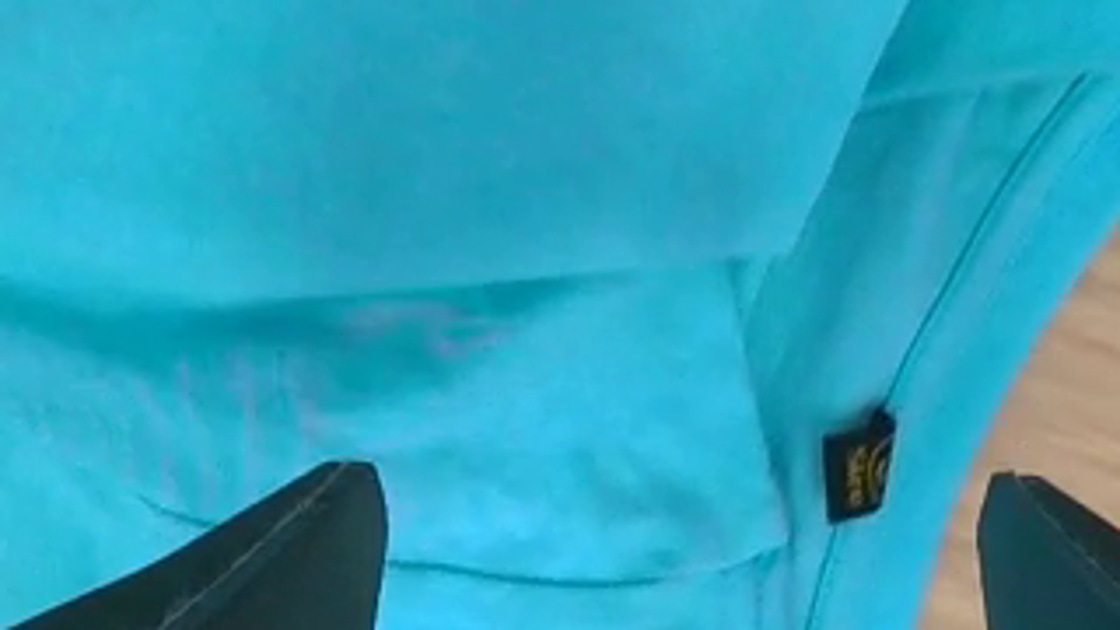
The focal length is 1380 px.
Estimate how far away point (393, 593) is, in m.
0.237
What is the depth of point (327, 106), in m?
0.215
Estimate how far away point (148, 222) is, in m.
0.211
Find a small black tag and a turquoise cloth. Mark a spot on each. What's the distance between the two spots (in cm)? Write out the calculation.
Small black tag: pixel (859, 456), depth: about 24.5 cm
Turquoise cloth: pixel (183, 40), depth: about 21.1 cm
Difference in the image plane: about 12.7 cm
Depth difference = 24.5 - 21.1 = 3.4 cm
Distance = sqrt(difference in the image plane^2 + depth difference^2) = sqrt(12.7^2 + 3.4^2) = 13.1 cm
